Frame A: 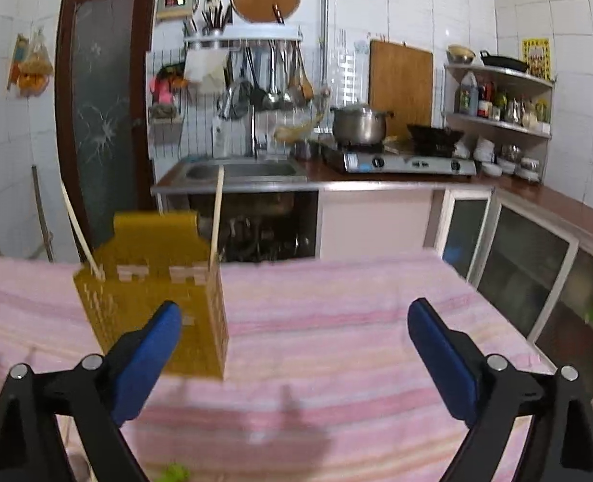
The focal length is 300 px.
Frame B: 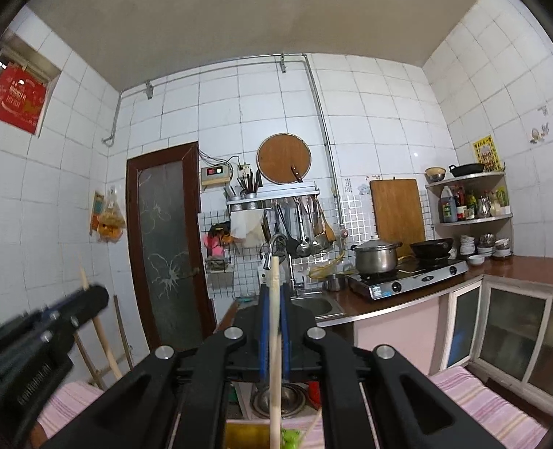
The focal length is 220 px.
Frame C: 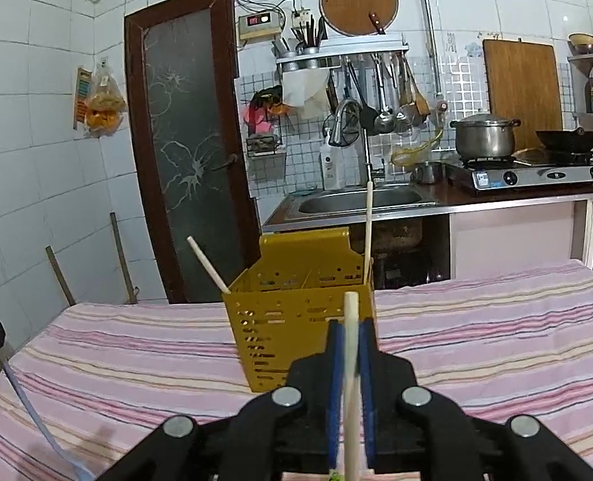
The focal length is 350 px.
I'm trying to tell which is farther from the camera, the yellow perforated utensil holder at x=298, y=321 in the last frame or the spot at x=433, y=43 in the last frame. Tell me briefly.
The farther one is the spot at x=433, y=43 in the last frame.
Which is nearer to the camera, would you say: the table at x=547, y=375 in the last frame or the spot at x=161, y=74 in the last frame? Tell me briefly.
Closer: the table at x=547, y=375 in the last frame
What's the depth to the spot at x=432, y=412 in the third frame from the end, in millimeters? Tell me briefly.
It's roughly 248 millimetres from the lens.
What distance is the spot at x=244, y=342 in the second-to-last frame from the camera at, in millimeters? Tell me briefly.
The camera is 73 millimetres from the spot at x=244, y=342 in the second-to-last frame.
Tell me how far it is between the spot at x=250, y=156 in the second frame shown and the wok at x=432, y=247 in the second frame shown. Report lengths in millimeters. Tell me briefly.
About 1304 millimetres apart.
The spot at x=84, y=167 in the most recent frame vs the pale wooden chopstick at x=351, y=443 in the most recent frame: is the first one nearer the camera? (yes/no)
no
